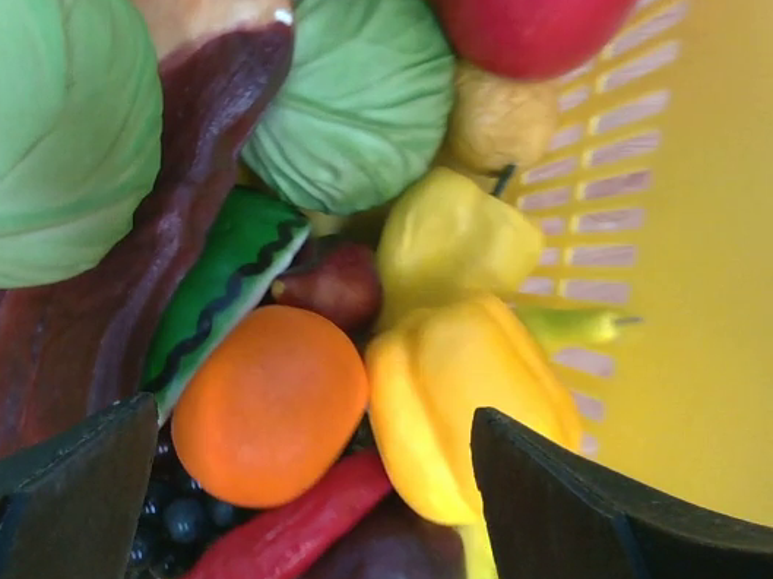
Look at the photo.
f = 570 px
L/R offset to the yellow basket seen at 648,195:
Right 0.13 meters.
